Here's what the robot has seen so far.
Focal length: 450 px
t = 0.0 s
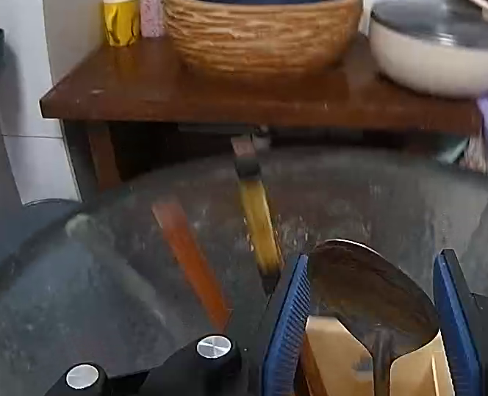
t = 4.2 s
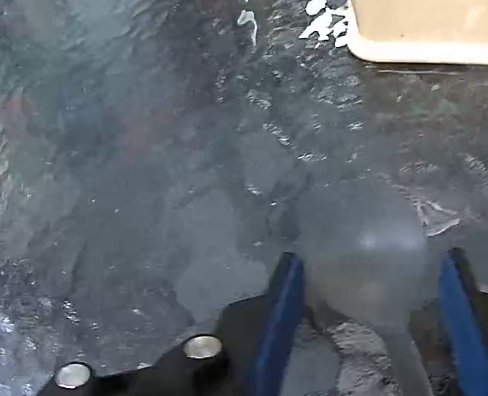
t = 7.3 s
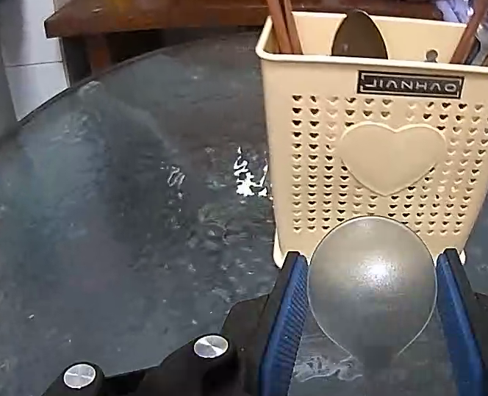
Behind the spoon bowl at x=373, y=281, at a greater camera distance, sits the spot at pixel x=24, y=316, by 17.0 centimetres.
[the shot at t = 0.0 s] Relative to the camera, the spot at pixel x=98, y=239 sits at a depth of 47.2 centimetres.
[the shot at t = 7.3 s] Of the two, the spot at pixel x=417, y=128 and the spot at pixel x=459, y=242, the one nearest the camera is the spot at pixel x=417, y=128.
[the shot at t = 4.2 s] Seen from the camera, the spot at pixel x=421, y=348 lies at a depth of 11.5 centimetres.
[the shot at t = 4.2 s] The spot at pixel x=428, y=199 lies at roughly 13.7 centimetres from the camera.
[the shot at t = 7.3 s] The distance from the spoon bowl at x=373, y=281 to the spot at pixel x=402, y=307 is 1.1 centimetres.
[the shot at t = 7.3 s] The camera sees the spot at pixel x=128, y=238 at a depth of 34.4 centimetres.
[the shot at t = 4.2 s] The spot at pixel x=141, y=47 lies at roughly 22.0 centimetres from the camera.
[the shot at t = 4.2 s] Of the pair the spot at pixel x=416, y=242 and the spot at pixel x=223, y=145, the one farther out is the spot at pixel x=223, y=145.
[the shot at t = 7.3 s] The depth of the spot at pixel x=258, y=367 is 8.2 centimetres.
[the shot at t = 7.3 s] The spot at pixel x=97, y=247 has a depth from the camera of 33.7 centimetres.
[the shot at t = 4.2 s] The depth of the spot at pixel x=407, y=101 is 15.9 centimetres.
